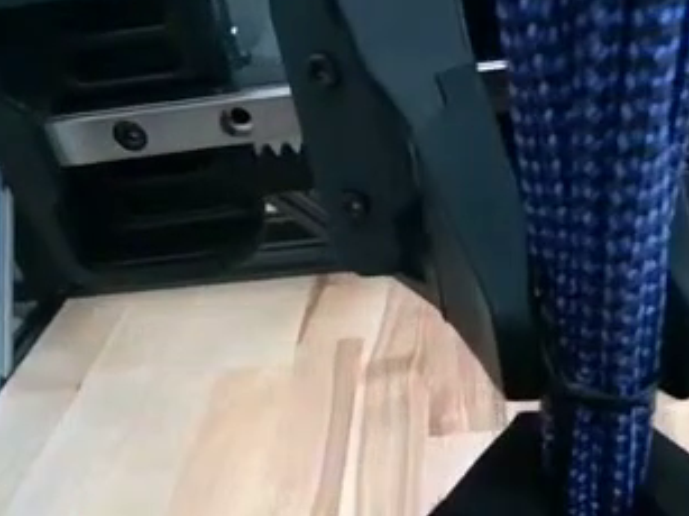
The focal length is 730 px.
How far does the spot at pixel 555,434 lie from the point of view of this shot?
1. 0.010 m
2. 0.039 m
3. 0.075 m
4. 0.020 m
3. 0.075 m
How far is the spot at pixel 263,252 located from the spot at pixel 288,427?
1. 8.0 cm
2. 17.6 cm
2. 17.6 cm
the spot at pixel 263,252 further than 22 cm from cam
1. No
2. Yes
2. Yes
